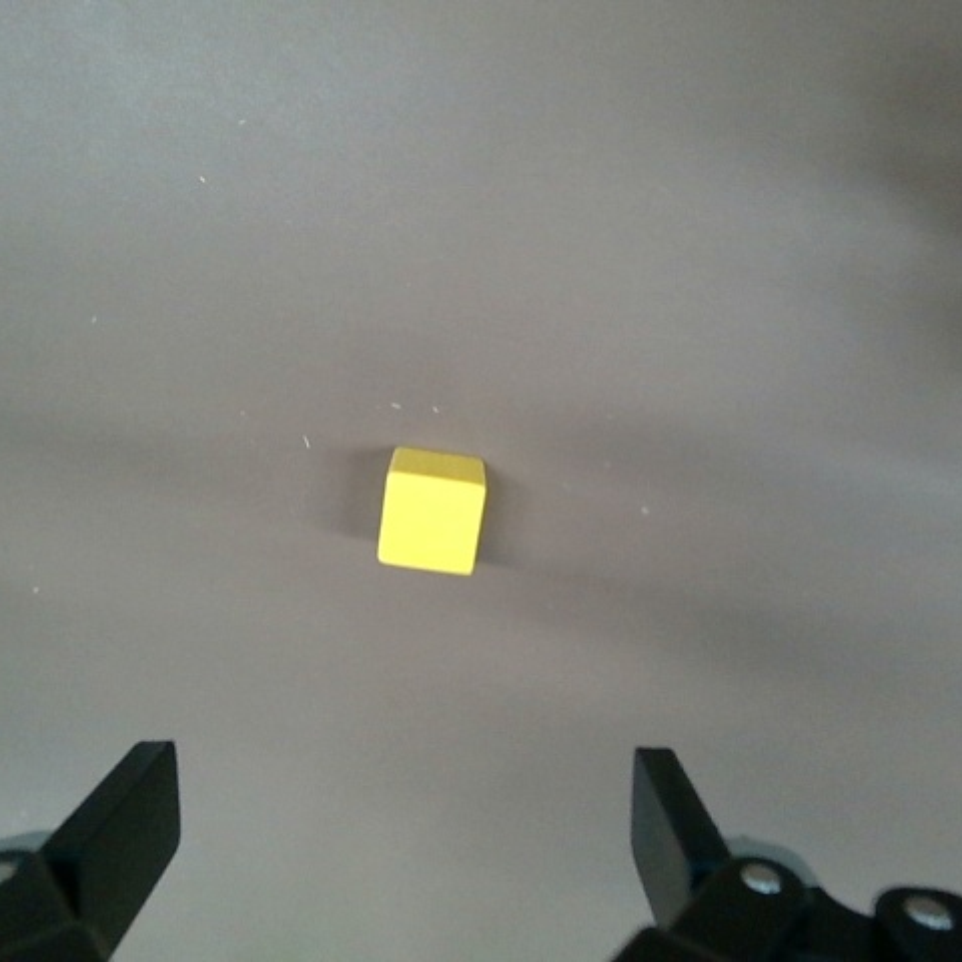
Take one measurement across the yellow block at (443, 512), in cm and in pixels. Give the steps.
True size ≈ 5.1 cm
Edges: (383, 503), (484, 519)
Size in pixels = √((484 - 383)² + (519 - 503)²) = 102 px
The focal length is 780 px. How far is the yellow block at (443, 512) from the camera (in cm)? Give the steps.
Depth = focal length · true size / size in pixels = 780 · 5.1 / 102 = 39.0 cm
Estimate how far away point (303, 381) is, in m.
0.42
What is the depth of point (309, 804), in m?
0.51
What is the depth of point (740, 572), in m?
0.45
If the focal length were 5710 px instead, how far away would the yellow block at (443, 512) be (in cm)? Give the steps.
Depth = focal length · true size / size in pixels = 5710 · 5.1 / 102 = 285.5 cm
